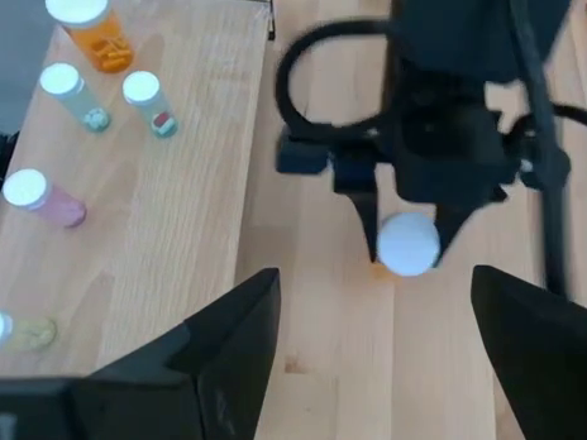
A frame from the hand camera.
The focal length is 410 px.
**Question:** Would the NumPy slice img[:, :img.shape[1] // 2] include the cap located at 407,235?
**Answer:** no

**Question:** If the camera image is displayed rotated a half-turn, which side, right or left, would the cap located at 407,235 be on relative to the small pink bottle located at 30,192?
**Answer:** left

**Question:** With scissors working down from the picture's top, which of the cap located at 407,235 or the orange bottle located at 104,42 do they reach first?
**Answer:** the orange bottle

